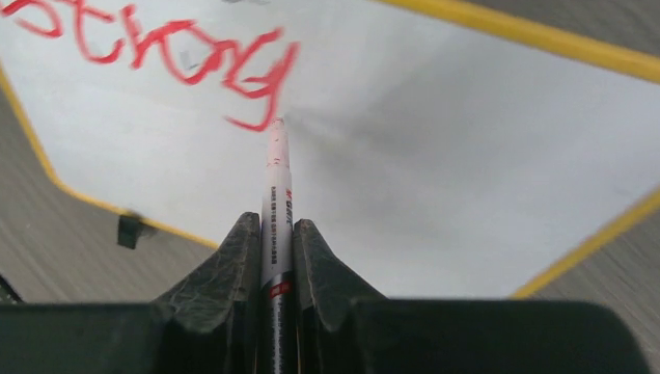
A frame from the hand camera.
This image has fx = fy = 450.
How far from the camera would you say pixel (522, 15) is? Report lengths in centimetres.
30.7
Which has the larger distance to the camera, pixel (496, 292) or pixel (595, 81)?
pixel (496, 292)
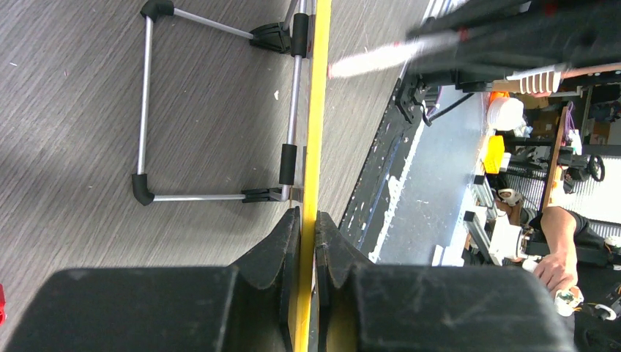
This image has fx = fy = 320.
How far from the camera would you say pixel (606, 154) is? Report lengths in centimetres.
271.5
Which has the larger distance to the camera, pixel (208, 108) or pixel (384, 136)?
pixel (384, 136)
